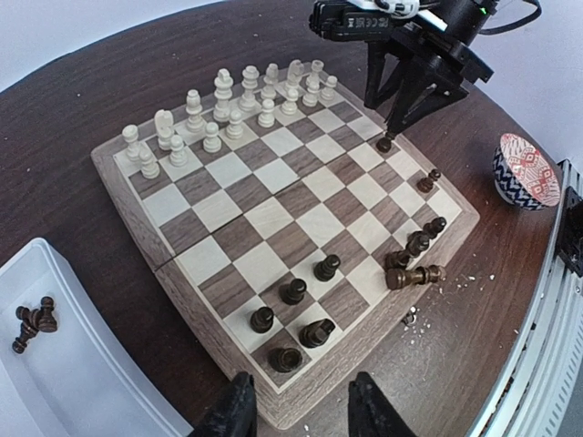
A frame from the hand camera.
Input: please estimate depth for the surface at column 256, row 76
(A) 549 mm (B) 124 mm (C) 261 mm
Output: C
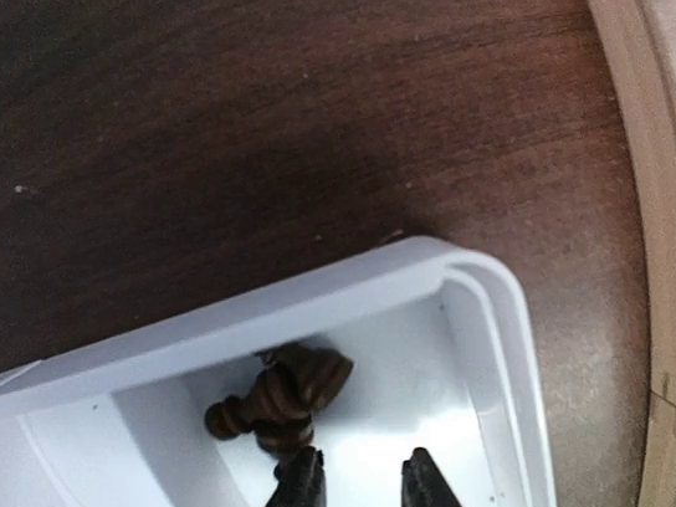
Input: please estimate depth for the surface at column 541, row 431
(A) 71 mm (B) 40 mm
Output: A
